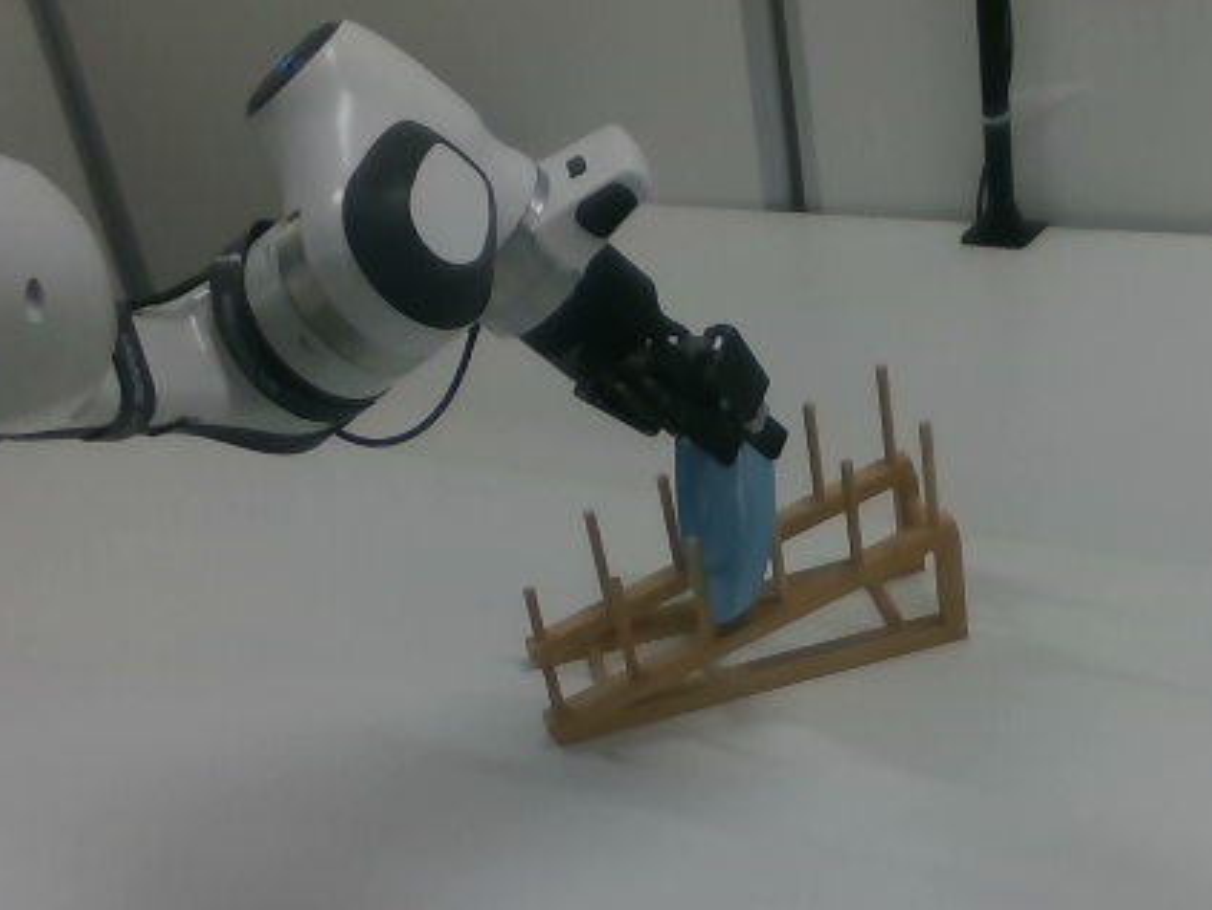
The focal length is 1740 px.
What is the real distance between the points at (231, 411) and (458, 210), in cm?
15.3
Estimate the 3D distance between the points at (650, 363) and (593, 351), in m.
0.044
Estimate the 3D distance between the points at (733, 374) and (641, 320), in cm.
6.0
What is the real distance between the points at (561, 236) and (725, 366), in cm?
11.9
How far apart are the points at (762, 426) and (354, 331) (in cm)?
28.7
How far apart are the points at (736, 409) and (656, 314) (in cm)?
7.4
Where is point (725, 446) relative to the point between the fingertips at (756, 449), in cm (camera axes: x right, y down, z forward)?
-2.0, -0.3, 1.0
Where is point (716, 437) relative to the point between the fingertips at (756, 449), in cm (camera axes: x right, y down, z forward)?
-2.5, -0.8, 0.5
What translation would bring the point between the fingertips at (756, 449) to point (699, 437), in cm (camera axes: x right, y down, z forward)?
-3.6, -0.7, -0.4
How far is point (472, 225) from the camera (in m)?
0.854
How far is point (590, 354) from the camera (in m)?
0.976
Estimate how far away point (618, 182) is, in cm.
92.4
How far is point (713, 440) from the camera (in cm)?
108.7
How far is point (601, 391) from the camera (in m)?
1.065
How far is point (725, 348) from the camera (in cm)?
98.2
